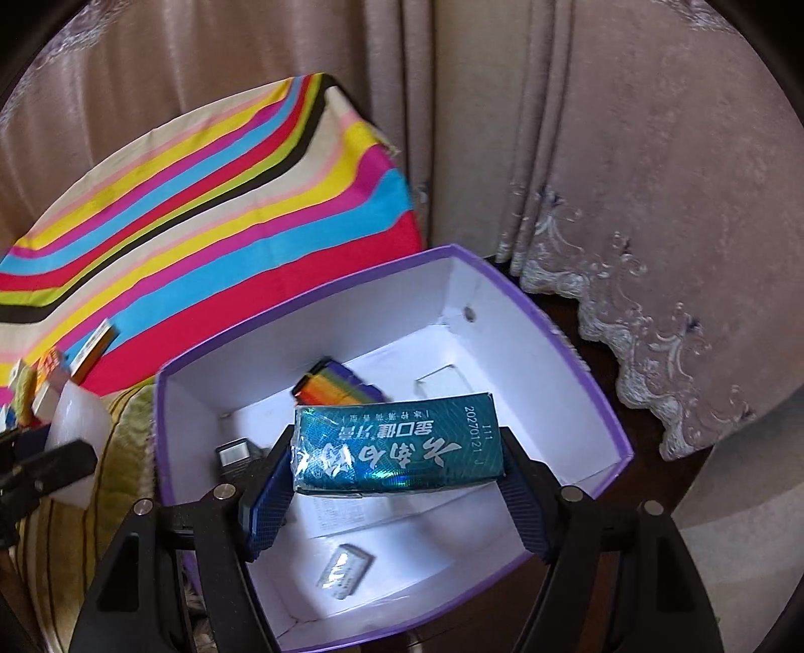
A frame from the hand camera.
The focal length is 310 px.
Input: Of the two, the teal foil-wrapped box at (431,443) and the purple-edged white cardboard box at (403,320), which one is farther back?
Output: the purple-edged white cardboard box
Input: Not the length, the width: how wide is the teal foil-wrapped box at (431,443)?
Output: 2.9 cm
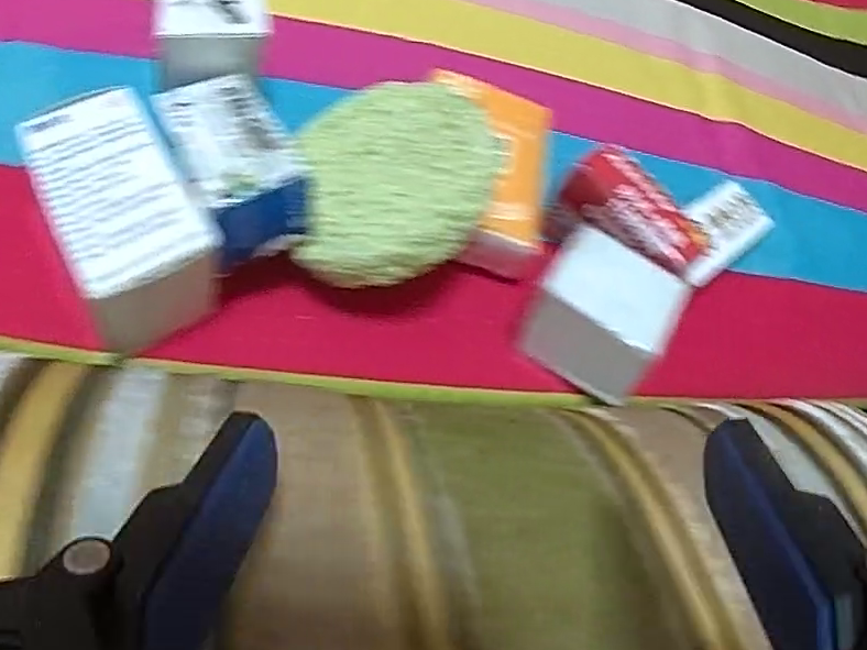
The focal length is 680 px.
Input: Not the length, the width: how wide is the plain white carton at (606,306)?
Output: 4.5 cm
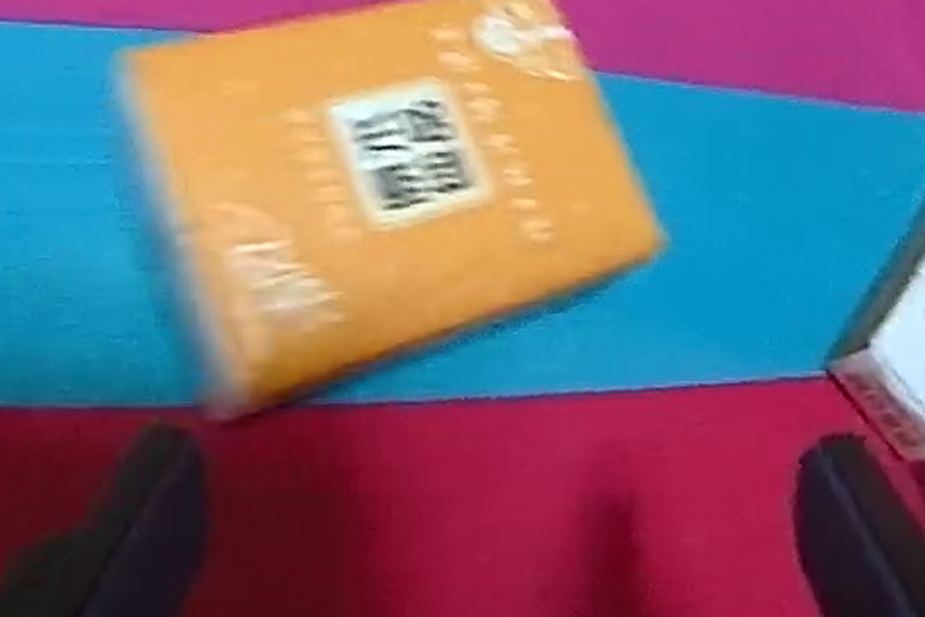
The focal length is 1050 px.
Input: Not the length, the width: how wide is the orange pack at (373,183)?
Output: 4.9 cm
